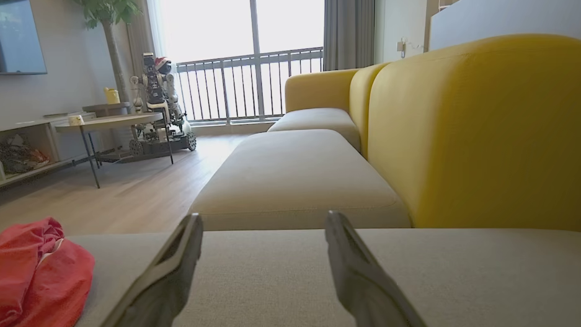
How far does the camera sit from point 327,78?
2.89 meters

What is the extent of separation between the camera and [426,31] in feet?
5.92

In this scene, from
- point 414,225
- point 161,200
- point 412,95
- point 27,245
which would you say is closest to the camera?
point 27,245

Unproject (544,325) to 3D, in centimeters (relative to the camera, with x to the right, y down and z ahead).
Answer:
(24.8, 15.7, 29.9)

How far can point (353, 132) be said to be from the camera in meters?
1.89

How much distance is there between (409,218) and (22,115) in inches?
117.44

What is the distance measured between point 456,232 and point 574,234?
0.650 feet

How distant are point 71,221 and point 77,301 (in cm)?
154.1

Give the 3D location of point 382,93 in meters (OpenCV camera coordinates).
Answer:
(0.358, -0.271, 1.277)

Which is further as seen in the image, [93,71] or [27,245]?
[93,71]

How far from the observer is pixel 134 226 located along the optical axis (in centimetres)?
144.3

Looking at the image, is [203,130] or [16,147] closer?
[16,147]

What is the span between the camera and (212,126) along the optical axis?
4.08m

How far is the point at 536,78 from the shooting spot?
1.911 ft

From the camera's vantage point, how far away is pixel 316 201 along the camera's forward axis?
29.84 inches

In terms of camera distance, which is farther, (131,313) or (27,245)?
(27,245)

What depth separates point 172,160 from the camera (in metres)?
2.73

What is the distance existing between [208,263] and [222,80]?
3948 millimetres

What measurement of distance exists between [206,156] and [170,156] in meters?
0.34

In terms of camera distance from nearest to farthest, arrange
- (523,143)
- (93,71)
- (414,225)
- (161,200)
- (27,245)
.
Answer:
1. (27,245)
2. (523,143)
3. (414,225)
4. (161,200)
5. (93,71)

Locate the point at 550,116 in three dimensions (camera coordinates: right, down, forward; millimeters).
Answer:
(460, -81, 587)

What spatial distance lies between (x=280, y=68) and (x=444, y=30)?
2640 mm

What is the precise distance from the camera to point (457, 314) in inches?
12.34
